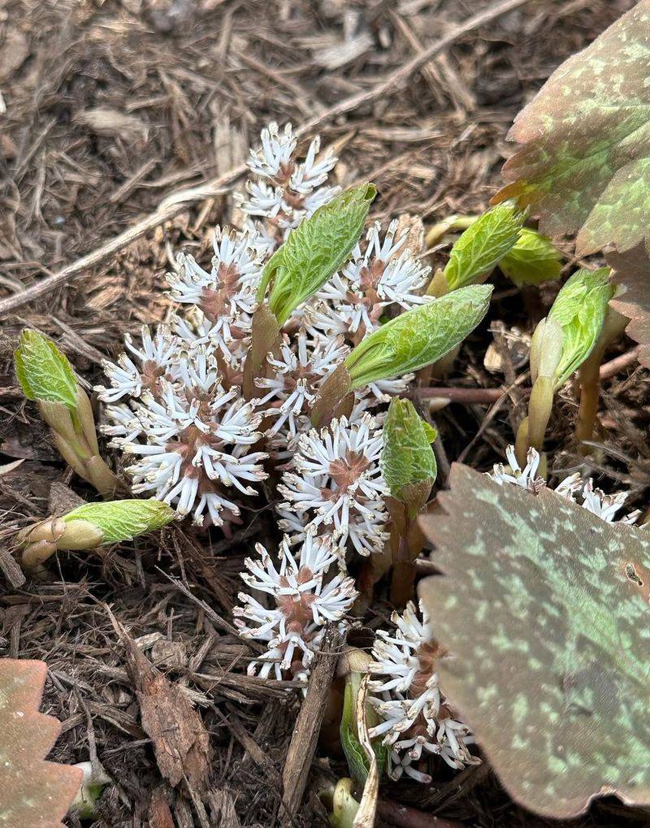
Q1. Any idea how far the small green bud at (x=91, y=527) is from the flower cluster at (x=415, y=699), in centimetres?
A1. 8.5

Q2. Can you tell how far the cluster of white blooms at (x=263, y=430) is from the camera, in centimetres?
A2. 33.3

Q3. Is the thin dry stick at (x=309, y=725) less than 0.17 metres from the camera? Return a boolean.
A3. false

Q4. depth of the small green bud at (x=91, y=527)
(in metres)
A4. 0.304

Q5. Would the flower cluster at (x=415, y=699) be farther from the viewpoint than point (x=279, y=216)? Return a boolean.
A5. false

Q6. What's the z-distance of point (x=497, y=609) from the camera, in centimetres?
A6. 26.1

